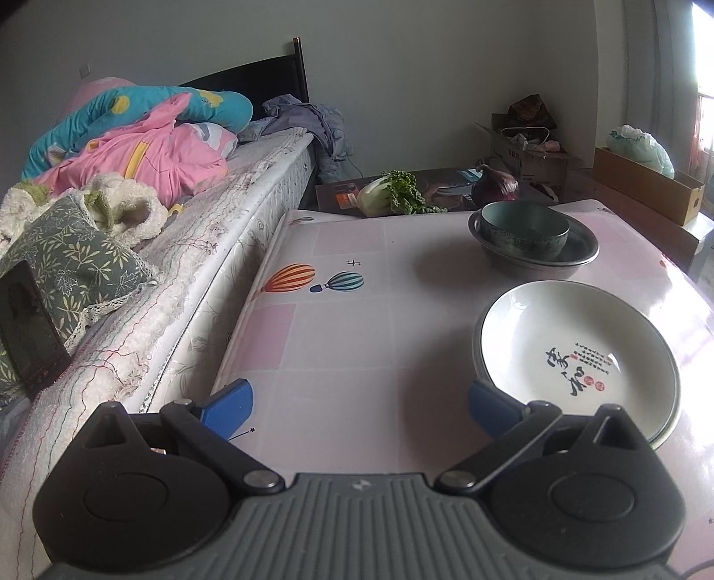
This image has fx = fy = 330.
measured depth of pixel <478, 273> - 37.8 cm
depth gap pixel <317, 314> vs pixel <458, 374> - 8.3 cm
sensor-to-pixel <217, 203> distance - 55.6 cm
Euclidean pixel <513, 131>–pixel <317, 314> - 168.8 cm
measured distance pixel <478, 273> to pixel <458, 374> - 15.6 cm
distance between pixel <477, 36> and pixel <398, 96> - 60.1 cm
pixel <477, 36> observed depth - 128.8 cm
